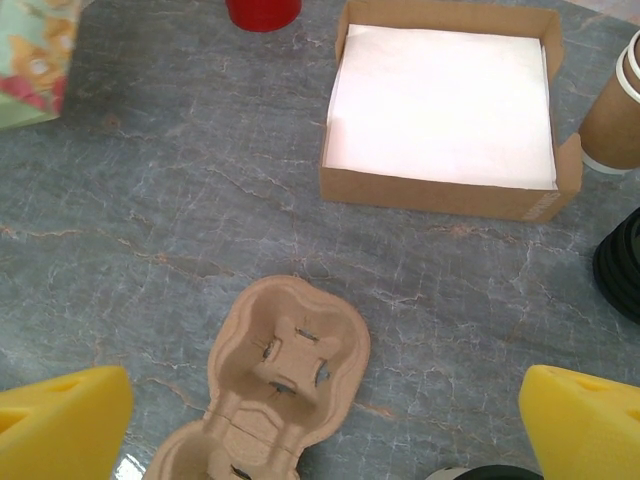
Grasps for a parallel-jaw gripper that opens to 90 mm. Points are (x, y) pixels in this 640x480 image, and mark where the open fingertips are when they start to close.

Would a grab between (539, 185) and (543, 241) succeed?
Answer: No

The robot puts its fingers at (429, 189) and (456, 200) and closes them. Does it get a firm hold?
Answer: No

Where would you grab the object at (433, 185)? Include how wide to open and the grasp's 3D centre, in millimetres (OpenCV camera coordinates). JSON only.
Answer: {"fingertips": [[465, 221], [470, 174]], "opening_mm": 45, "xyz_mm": [120, -33, 325]}

